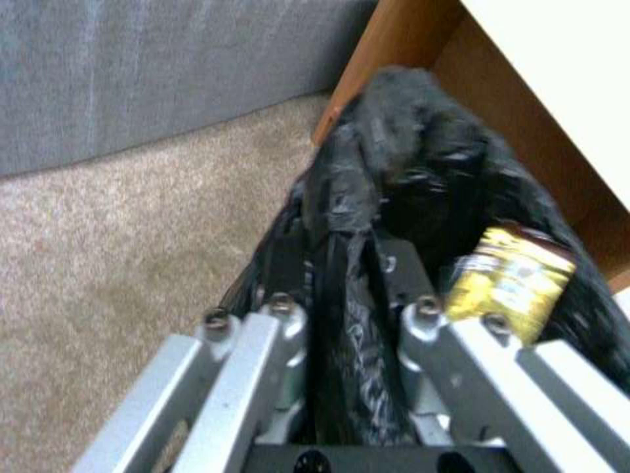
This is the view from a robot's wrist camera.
the point at column 20, row 424 further from lens than the black liner at column 348, row 196
(1) No (2) Yes
2
Would the point at column 35, row 216 be farther from the viewpoint than the point at column 283, row 30?
(1) No (2) Yes
1
Would you say the point at column 206, row 205 lies more than 70 centimeters from where the camera is?
(1) No (2) Yes
1
The point at column 47, row 173 is how far from the camera?
(1) 11.1 centimeters (2) 31.9 centimeters (3) 18.8 centimeters
2
